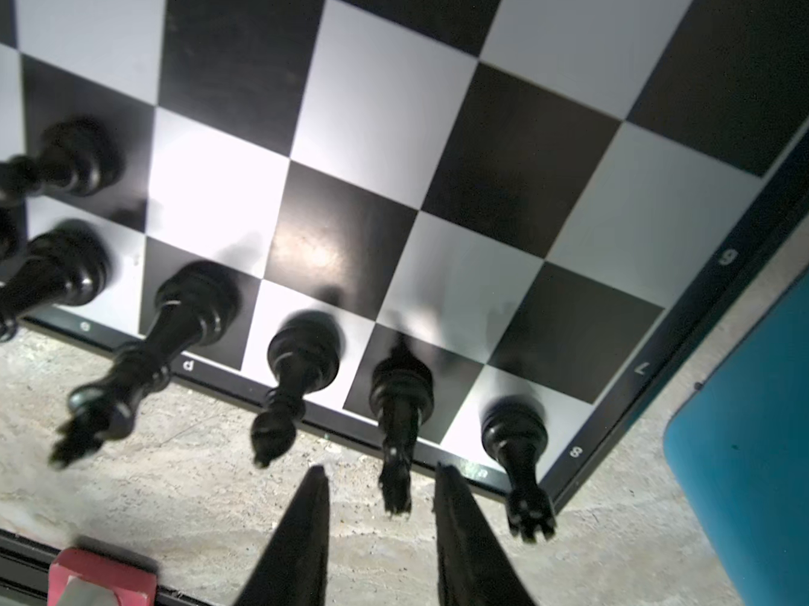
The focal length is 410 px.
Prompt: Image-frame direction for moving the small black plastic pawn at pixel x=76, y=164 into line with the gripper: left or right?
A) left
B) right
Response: B) right

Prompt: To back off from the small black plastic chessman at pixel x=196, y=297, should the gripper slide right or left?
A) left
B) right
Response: B) right

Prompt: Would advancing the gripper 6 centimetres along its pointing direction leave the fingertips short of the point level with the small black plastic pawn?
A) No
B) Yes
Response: A) No

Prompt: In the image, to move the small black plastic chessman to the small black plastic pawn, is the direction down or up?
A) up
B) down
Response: A) up

